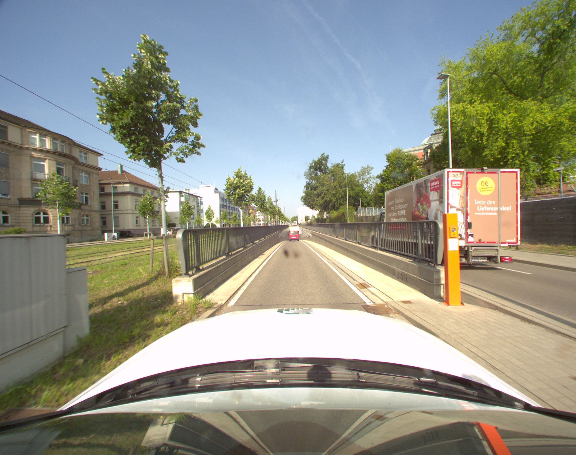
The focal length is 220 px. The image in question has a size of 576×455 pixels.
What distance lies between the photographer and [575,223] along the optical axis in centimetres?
878

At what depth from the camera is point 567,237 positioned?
902cm

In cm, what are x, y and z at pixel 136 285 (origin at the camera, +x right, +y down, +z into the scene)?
(-372, 140, 516)

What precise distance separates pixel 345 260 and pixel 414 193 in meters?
3.88

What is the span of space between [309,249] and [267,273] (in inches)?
376

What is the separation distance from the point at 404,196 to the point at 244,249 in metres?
6.96

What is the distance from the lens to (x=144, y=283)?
5349mm

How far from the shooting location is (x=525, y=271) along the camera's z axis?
6.12m

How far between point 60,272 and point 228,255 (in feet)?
16.9

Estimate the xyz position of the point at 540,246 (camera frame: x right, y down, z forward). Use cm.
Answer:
(1115, 88, 966)

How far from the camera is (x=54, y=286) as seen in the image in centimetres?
234

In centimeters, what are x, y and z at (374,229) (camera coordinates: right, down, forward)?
(306, 11, 804)

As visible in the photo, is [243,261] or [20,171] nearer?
[243,261]

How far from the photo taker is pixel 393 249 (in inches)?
256

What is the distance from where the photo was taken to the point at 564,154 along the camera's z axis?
19.7 m

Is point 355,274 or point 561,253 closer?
point 355,274

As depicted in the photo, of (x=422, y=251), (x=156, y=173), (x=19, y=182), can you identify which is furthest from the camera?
(x=19, y=182)

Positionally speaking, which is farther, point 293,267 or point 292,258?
point 292,258

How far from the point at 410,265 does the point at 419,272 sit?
370mm

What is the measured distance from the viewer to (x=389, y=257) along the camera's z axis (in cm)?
640

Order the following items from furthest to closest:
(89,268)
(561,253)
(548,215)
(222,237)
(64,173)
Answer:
(64,173)
(548,215)
(561,253)
(222,237)
(89,268)

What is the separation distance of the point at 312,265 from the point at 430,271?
4.95 metres

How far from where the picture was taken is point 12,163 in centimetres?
2871
